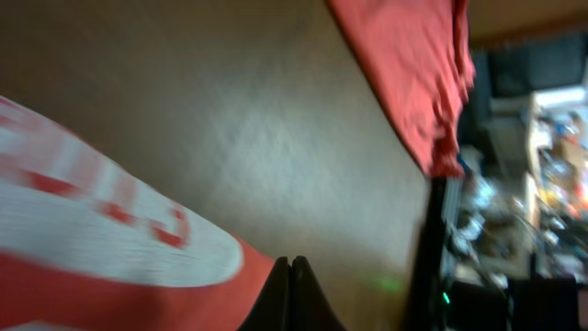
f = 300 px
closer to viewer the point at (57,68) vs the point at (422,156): the point at (57,68)
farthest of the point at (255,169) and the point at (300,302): the point at (255,169)
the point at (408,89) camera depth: 36.7 cm
